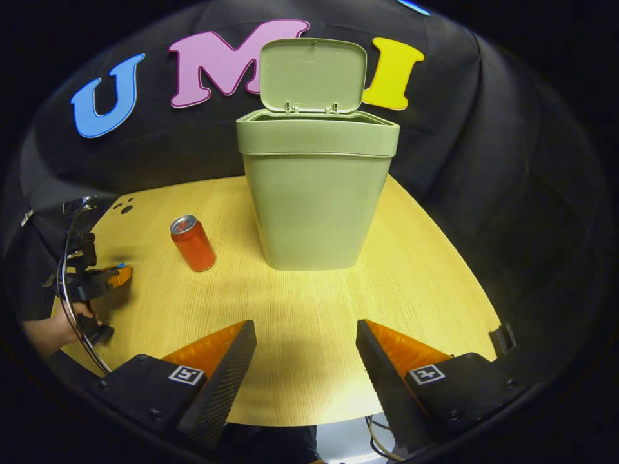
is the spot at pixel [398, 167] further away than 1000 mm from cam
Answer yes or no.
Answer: No
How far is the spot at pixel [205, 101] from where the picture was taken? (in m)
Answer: About 0.383 m
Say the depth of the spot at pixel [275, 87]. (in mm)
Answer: About 283 mm
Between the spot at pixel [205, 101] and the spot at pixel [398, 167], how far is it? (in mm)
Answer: About 663 mm
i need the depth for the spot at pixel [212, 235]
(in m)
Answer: About 0.444 m
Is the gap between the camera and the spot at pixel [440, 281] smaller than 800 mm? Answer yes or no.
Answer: Yes
